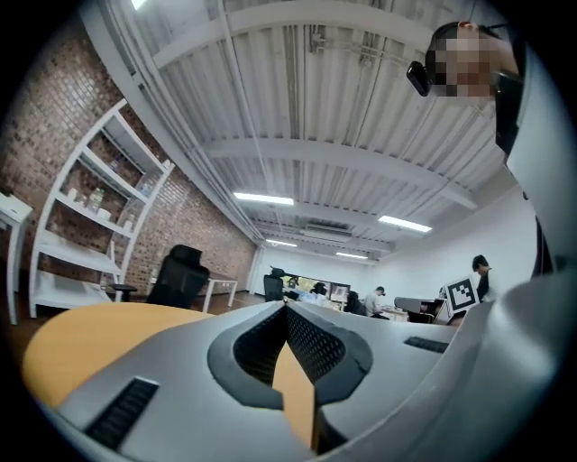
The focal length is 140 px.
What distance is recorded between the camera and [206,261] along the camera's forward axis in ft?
10.283

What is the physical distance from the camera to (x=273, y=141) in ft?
5.850

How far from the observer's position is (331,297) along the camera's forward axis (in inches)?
223.99

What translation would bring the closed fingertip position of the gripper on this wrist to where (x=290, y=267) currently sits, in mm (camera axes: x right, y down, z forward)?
(108, 1496, 5397)

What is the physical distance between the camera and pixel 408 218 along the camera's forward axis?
2.743 meters

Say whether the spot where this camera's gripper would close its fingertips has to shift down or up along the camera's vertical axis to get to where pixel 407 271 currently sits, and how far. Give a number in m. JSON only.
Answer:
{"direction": "down", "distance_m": 1.202}

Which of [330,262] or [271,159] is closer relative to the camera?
[271,159]

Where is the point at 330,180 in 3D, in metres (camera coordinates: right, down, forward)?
(0.789, -0.913, 2.398)

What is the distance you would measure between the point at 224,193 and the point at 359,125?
2.799 metres

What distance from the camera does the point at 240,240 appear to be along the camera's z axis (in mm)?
4894

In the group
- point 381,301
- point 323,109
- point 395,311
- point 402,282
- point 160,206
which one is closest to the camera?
point 323,109

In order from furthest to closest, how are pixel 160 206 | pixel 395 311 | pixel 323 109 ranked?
pixel 395 311 > pixel 160 206 > pixel 323 109

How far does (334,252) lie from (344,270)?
922mm

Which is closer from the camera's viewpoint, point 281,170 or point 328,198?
point 281,170

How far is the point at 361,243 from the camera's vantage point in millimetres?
4591

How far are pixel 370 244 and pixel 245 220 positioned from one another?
444.3 cm

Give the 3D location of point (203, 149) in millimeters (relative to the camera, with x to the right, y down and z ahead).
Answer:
(-1446, -1381, 1921)

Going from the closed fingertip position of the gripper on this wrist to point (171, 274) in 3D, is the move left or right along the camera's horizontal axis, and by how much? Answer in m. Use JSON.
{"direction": "left", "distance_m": 0.991}

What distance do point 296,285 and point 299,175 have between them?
4.089 metres

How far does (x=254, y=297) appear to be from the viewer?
4939 mm

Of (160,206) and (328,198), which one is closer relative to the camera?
(160,206)

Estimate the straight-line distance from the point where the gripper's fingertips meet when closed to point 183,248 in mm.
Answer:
1318

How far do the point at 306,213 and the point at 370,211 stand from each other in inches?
61.76

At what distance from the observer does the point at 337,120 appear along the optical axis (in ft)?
4.446

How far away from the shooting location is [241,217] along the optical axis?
13.181ft

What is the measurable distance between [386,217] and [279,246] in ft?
14.549

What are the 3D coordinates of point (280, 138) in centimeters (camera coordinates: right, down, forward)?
(-10.3, -134.1, 178.3)
